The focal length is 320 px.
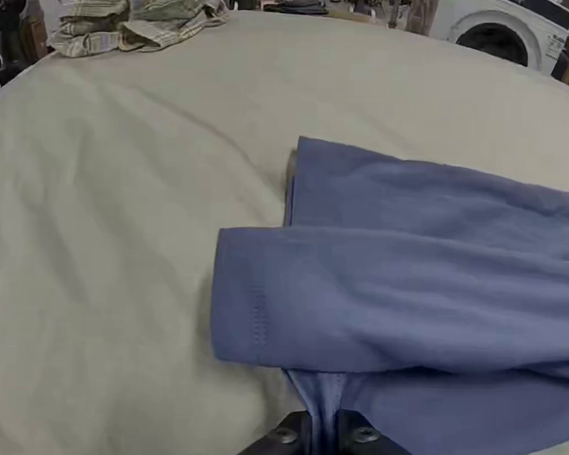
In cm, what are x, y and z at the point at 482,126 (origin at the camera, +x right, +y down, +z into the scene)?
(22.4, -12.7, 31.2)

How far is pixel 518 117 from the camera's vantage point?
1.171 feet

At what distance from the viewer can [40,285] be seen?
0.528ft

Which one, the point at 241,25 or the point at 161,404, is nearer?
the point at 161,404

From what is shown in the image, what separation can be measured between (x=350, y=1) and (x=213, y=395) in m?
2.220

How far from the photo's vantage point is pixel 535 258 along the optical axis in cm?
14.3

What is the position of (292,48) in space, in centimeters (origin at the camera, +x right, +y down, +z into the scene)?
(0.5, -28.1, 45.1)

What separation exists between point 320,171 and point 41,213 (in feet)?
0.695

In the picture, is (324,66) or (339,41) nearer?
(324,66)

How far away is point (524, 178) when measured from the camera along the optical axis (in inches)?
9.82

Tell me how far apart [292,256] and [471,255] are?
93 millimetres

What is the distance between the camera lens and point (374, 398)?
11.7 cm

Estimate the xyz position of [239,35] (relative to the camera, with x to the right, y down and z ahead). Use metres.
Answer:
(-0.087, -0.349, 0.511)

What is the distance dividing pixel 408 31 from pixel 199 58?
1.194m

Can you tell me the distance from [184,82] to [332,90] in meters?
0.170

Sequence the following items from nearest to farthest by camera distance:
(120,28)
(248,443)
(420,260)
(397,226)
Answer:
(248,443) → (420,260) → (397,226) → (120,28)

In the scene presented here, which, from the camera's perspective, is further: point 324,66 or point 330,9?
point 330,9

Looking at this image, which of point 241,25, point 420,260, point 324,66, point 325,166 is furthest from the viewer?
point 241,25

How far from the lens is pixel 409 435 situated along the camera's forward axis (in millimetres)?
107

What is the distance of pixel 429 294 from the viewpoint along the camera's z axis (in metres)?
0.132

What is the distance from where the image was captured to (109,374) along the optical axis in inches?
5.10

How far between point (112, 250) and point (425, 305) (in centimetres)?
17.8

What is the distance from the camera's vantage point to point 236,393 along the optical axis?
0.416 feet
